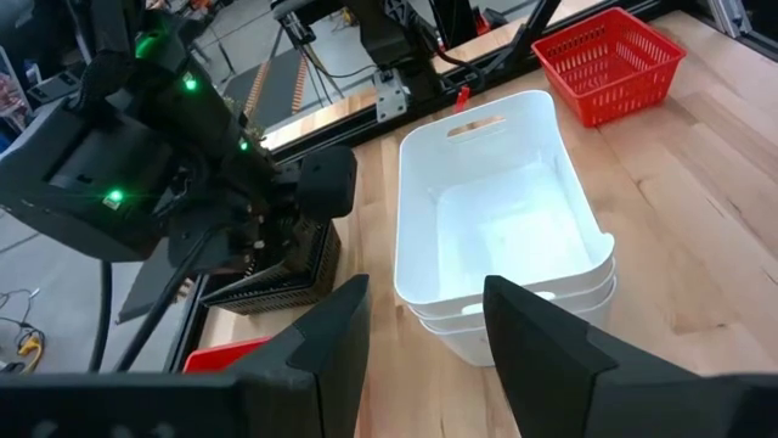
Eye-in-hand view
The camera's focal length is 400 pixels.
Compared with the white basket seen at (495, 218), the black basket seen at (293, 284) sits to the left in the photo.
The black basket seen at (293, 284) is the target; the vertical direction the white basket seen at (495, 218) needs to travel in the image is down.
